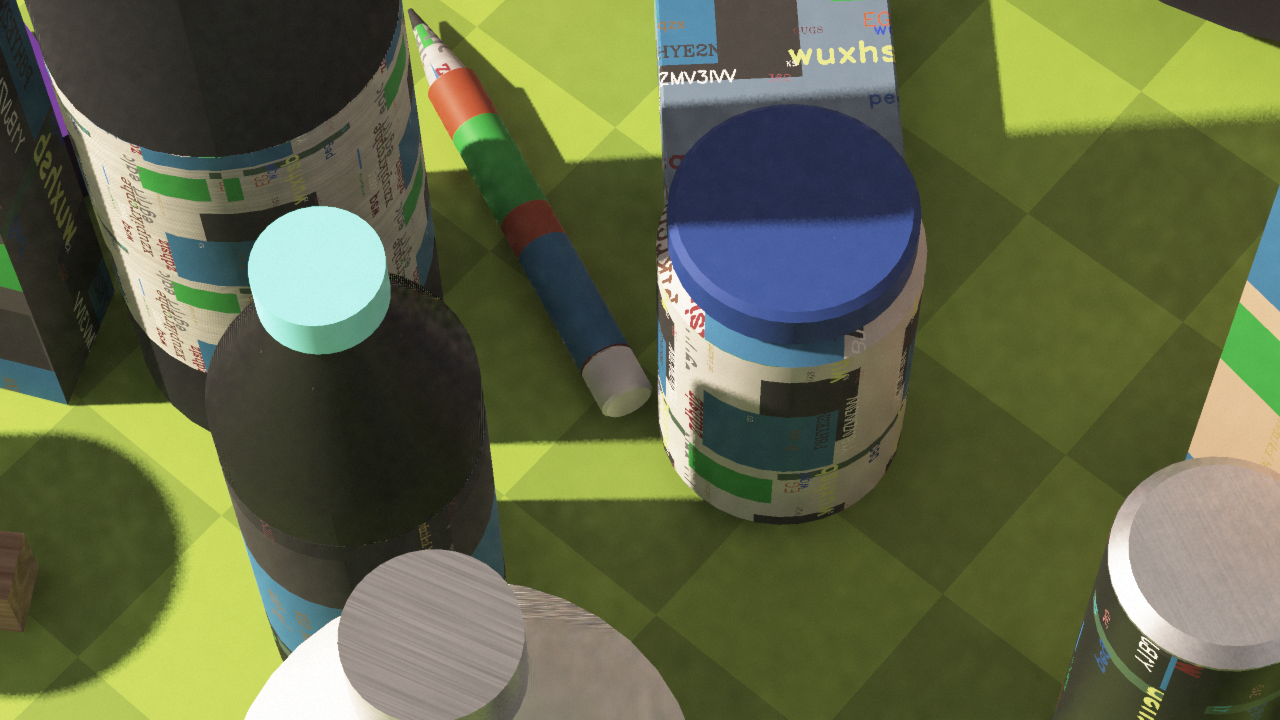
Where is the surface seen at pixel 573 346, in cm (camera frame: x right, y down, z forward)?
(-1.9, -0.4, 84.2)

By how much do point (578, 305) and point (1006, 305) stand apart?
124 millimetres

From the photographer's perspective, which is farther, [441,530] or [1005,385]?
[1005,385]

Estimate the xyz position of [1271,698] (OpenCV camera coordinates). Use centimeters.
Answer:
(14.6, 7.8, 69.1)

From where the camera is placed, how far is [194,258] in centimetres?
74.8

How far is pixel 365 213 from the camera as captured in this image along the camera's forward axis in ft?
2.474

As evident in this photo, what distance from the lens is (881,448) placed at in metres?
0.807

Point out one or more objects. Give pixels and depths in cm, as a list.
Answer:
- jar (787, 312): 72.4 cm

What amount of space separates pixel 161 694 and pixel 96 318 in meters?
0.116

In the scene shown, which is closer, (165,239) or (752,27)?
(165,239)

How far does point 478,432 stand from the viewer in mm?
705

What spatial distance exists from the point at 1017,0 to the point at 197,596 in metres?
0.307

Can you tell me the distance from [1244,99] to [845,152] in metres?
0.197

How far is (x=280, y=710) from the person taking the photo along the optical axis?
21.01 inches

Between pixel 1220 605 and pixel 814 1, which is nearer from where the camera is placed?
pixel 1220 605

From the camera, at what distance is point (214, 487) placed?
83.5 centimetres

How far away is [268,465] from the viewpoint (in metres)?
0.683

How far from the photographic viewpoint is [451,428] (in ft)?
2.263
